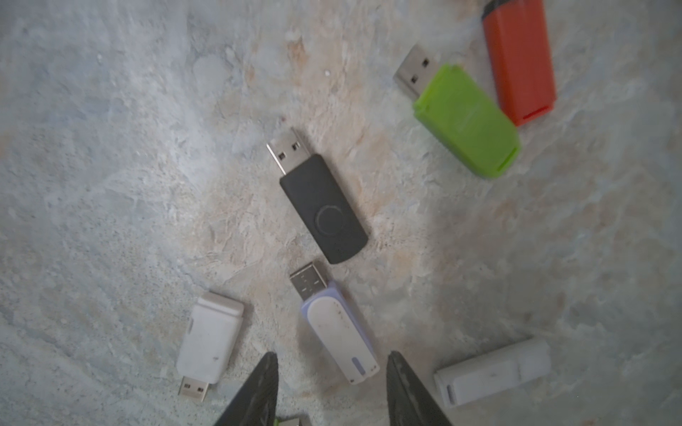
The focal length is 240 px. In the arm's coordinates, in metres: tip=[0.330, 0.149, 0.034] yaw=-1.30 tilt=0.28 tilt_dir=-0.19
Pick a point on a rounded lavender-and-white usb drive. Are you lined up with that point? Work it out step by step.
Rounded lavender-and-white usb drive: at (339, 328)
Spot straight below the gripper: (328, 335)
Error right in the image: about 0.005 m
Error up in the image: about 0.003 m
Image right, in the arm's axes = (cos(yaw), sin(yaw)) = (cos(-1.30), sin(-1.30)) = (0.267, -0.964)
Image up, in the arm's axes = (-sin(yaw), cos(yaw)) = (0.964, 0.267)
Move = error right * image right + error up * image up = 0.005 * (0.267, -0.964) + 0.003 * (0.964, 0.267) = (0.004, -0.004) m
New position = tip + move = (0.330, 0.149) + (0.004, -0.004) = (0.334, 0.145) m
Length of the move = sqrt(0.004^2 + (-0.004)^2) = 0.006 m
Lined up (within 0.02 m)? 0.006 < 0.02, so yes
